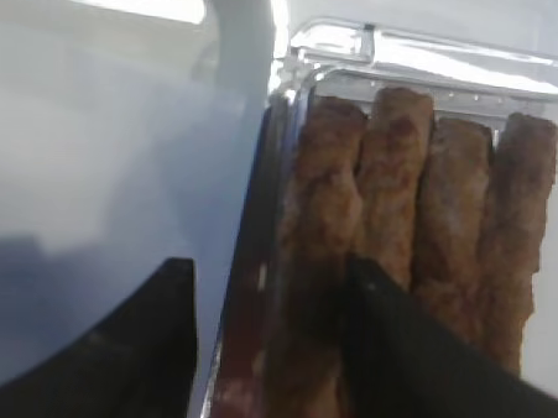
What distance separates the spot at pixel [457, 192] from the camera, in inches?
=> 5.9 inches
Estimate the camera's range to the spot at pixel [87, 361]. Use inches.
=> 3.1 inches
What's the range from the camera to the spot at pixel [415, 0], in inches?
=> 8.1 inches
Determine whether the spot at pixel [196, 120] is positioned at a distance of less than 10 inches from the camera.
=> yep
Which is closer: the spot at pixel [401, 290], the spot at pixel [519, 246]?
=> the spot at pixel [401, 290]
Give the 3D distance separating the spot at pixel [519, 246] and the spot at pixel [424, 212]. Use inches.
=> 1.2 inches
